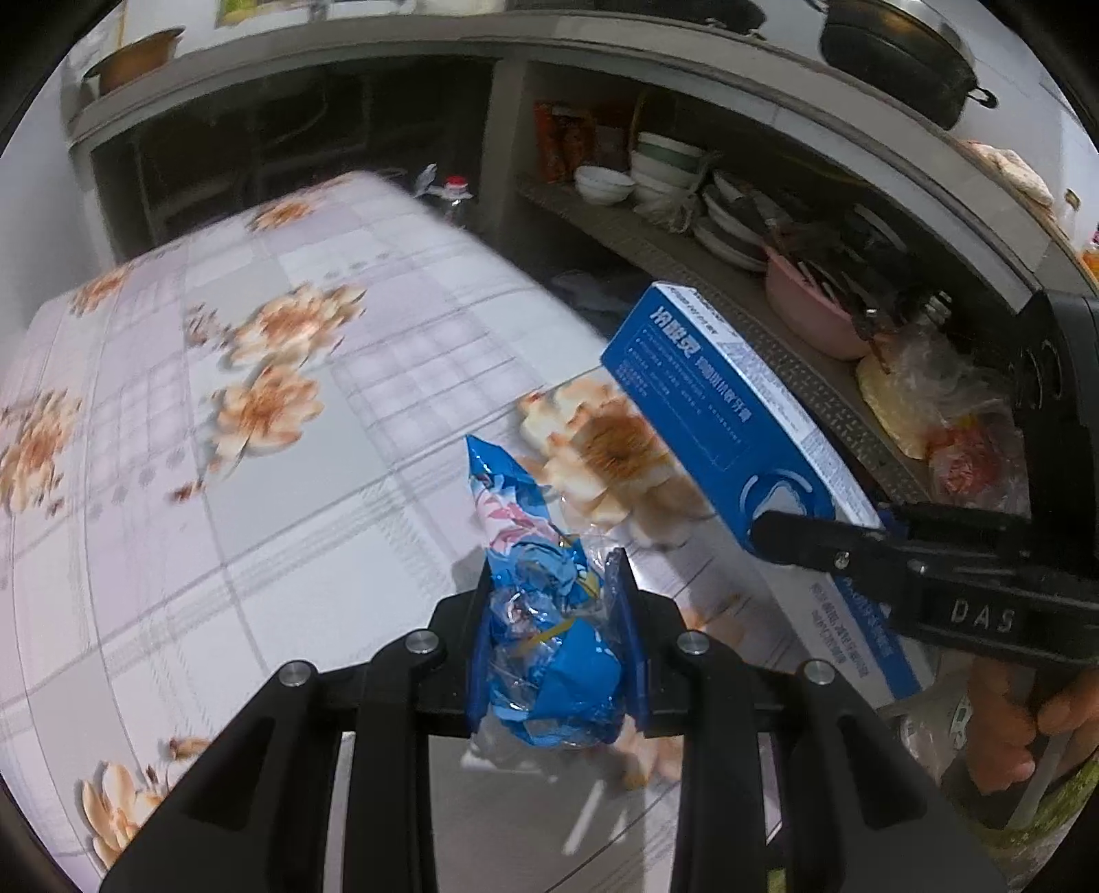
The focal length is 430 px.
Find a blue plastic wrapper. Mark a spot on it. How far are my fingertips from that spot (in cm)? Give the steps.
Where the fingertips would meet: pixel (549, 575), depth: about 13.1 cm
Blue plastic wrapper: pixel (555, 668), depth: about 7.8 cm
Ahead = object depth - fingertip depth = 7.8 - 13.1 = -5.3 cm
Right of the fingertips: about 0.1 cm
Down from the fingertips: about 0.6 cm
Distance = sqrt(ahead^2 + right^2 + down^2) = sqrt((-5.3)^2 + 0.1^2 + 0.6^2) = 5.3 cm
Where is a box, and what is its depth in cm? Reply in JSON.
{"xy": [734, 426], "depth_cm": 14.3}
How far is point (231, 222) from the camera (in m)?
0.35
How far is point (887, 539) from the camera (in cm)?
9.7
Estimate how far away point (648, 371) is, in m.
0.17
